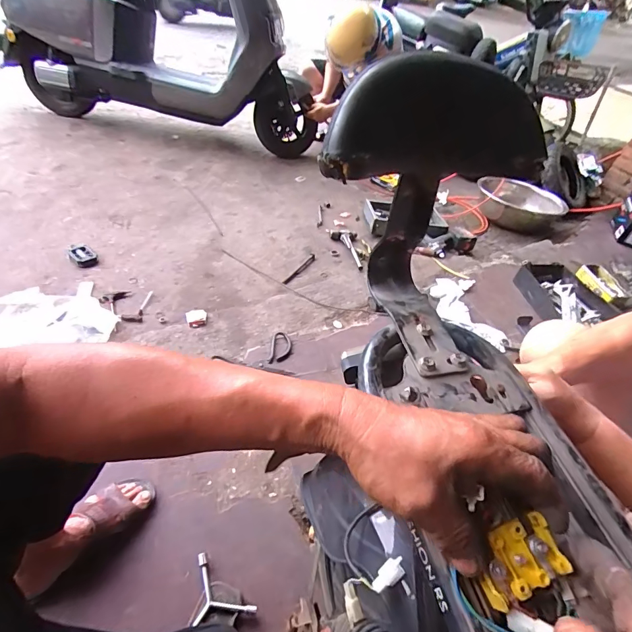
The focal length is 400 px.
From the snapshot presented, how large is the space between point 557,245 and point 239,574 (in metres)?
1.737

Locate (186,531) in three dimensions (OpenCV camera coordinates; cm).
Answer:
(-23.4, 38.8, 72.6)

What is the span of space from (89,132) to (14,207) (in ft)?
2.806

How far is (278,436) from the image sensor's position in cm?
24.9

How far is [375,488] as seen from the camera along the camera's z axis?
0.735 feet

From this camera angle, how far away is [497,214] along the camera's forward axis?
6.460ft

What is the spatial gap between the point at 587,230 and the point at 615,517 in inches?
80.08

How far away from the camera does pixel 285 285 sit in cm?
134.6

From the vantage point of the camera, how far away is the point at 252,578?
691mm

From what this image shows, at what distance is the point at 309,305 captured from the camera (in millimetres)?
1246

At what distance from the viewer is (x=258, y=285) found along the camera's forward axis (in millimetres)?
1347

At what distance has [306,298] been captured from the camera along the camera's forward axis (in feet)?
4.192

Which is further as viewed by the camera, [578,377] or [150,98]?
[150,98]

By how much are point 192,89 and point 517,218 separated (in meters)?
1.636

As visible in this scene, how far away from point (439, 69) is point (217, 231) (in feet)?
4.520

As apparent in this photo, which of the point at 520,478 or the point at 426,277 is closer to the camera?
the point at 520,478

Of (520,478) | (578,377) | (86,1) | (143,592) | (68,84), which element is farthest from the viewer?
(68,84)

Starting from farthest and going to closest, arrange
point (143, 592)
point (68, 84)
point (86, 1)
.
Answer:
point (68, 84) > point (86, 1) > point (143, 592)

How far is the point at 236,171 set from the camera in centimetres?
199.6

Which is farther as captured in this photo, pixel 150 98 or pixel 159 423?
pixel 150 98

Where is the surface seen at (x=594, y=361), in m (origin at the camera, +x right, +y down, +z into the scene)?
(0.354, 0.057, 0.512)

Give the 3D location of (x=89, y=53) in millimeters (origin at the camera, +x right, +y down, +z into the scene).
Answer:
(-1061, -1228, 1833)

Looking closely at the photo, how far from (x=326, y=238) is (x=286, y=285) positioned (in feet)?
1.206
